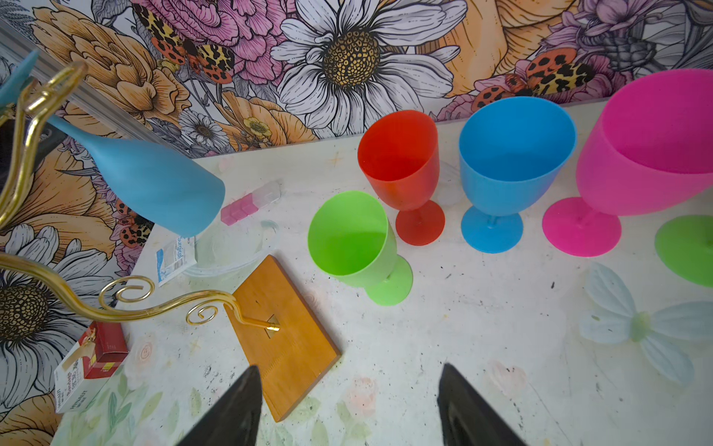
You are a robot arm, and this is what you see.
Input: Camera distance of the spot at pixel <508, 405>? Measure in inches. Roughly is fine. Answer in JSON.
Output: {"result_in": 11}
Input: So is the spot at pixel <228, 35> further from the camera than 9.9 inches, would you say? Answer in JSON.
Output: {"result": true}
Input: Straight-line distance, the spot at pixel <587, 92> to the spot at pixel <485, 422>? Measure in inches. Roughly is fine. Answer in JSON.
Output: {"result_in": 20}
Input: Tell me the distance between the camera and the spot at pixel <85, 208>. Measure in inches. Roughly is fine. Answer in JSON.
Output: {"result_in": 23}
